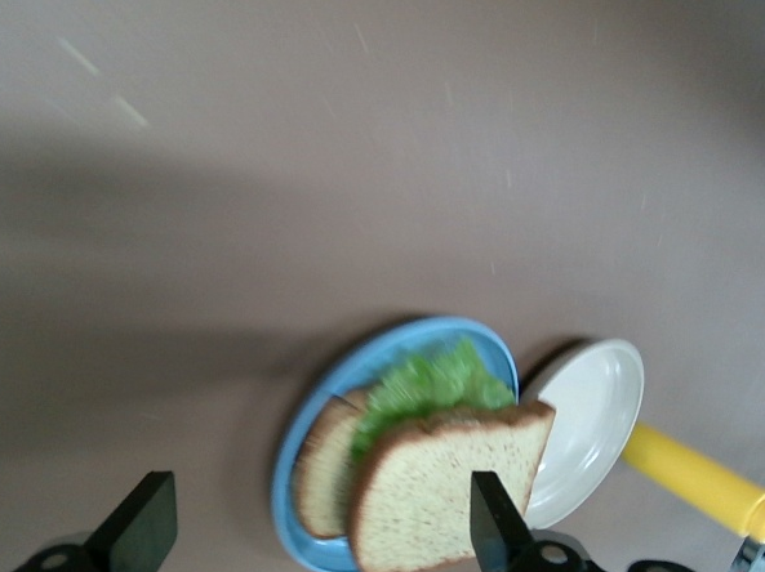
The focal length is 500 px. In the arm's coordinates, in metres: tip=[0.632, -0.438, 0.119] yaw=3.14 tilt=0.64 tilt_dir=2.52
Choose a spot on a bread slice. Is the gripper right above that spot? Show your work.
Bread slice: pixel (408, 526)
Spot straight below the gripper: (214, 330)
Error right in the image ≈ 0.081 m
Error up in the image ≈ -0.134 m
Image right, in the arm's axes = (cos(yaw), sin(yaw)) = (cos(3.14), sin(3.14)) = (-1.000, 0.002)
Image up, in the arm's axes = (-sin(yaw), cos(yaw)) = (-0.002, -1.000)
Move = error right · image right + error up · image up = 0.081 · (-1.000, 0.002) + (-0.134) · (-0.002, -1.000) = (-0.081, 0.134) m
Goal = tip + move = (0.632, -0.438) + (-0.081, 0.134) = (0.551, -0.304) m
Distance to move = √((-0.081)² + 0.134²) = 0.157 m
Lined up (within 0.02 m)? 0.157 ≥ 0.02, so no
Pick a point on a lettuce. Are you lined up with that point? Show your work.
Lettuce: pixel (419, 387)
Spot straight below the gripper: (214, 330)
Error right in the image ≈ 0.113 m
Error up in the image ≈ -0.064 m
Image right, in the arm's axes = (cos(yaw), sin(yaw)) = (cos(3.14), sin(3.14)) = (-1.000, 0.002)
Image up, in the arm's axes = (-sin(yaw), cos(yaw)) = (-0.002, -1.000)
Move = error right · image right + error up · image up = 0.113 · (-1.000, 0.002) + (-0.064) · (-0.002, -1.000) = (-0.113, 0.064) m
Goal = tip + move = (0.632, -0.438) + (-0.113, 0.064) = (0.519, -0.374) m
Distance to move = √((-0.113)² + 0.064²) = 0.130 m
Lined up (within 0.02 m)? 0.130 ≥ 0.02, so no
